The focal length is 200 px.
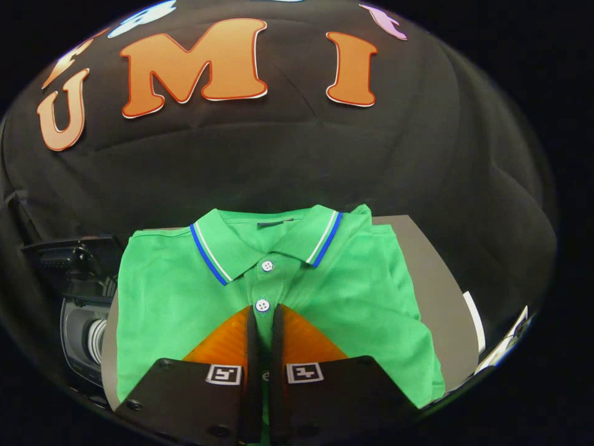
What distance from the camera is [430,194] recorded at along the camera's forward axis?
2.727 ft

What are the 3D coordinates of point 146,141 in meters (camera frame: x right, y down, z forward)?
(-0.422, -0.279, 0.405)

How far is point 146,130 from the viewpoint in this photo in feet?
1.255

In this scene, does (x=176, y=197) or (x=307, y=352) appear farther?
(x=176, y=197)

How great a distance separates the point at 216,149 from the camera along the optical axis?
1.652ft

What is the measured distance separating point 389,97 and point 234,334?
30.76 inches

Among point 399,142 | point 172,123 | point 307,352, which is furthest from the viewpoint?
point 399,142

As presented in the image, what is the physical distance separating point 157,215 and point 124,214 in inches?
5.91

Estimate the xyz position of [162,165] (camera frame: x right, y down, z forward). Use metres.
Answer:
(-0.396, -0.204, 0.476)

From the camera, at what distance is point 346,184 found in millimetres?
701

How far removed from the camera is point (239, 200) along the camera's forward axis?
63.5cm

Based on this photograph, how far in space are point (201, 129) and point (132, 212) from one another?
42.5 centimetres

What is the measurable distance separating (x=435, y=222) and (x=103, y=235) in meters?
1.635

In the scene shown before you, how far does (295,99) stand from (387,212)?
0.652 meters

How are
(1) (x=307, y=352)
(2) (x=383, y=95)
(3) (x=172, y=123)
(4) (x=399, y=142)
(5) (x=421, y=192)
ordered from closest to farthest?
1. (1) (x=307, y=352)
2. (3) (x=172, y=123)
3. (2) (x=383, y=95)
4. (4) (x=399, y=142)
5. (5) (x=421, y=192)

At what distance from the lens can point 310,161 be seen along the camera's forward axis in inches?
24.10

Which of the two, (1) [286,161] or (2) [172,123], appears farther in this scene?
(1) [286,161]

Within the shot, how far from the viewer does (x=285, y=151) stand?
1.866ft

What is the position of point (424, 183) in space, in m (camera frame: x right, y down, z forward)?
(0.612, -0.211, 0.775)

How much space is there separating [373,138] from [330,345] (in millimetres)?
698

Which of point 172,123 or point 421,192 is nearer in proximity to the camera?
point 172,123

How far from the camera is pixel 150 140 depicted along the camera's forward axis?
40.9 centimetres

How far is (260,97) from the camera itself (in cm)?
43.2
